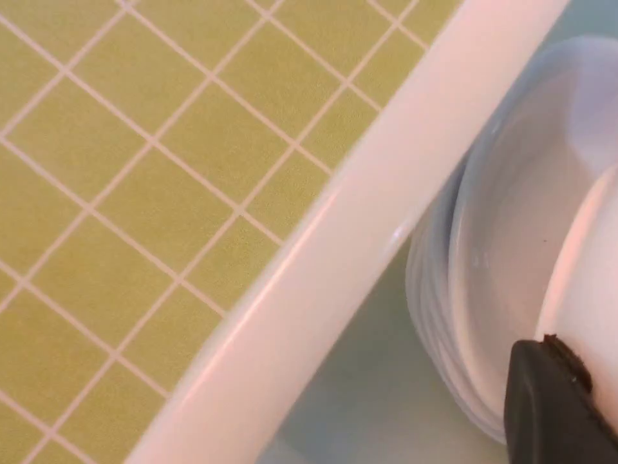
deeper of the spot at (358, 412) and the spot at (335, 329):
the spot at (358, 412)
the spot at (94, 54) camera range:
10.6 in
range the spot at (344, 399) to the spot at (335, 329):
5.9 in
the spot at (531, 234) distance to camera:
8.1 in
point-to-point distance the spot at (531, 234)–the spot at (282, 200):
4.4 in
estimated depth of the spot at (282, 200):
10.6 in
